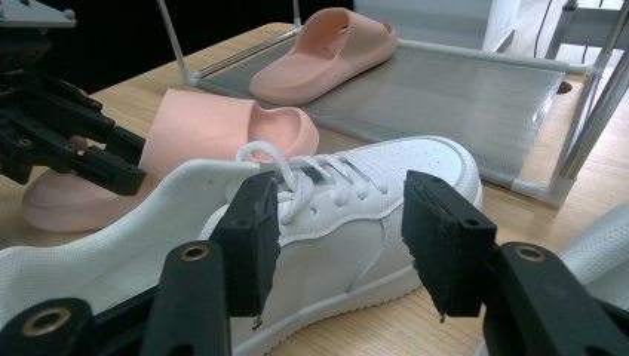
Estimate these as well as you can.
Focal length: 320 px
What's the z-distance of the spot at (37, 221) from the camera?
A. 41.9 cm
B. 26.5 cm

B

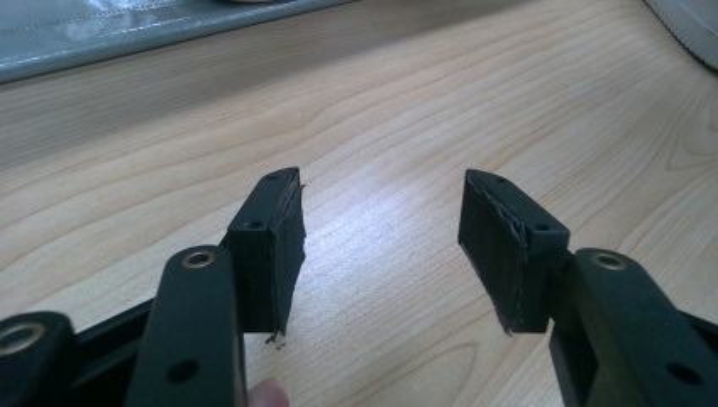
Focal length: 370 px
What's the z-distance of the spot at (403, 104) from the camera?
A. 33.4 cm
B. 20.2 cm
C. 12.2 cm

B

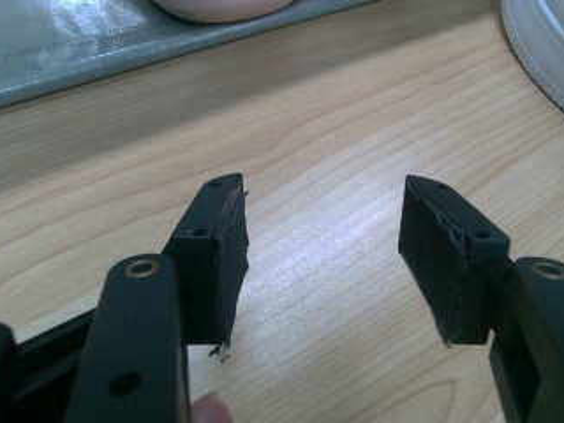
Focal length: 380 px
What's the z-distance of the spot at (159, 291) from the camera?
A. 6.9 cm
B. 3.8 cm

A

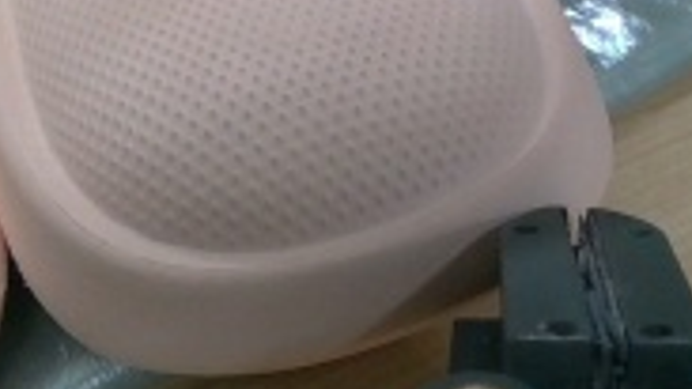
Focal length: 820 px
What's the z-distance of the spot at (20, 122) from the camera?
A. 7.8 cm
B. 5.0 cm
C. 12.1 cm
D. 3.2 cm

C

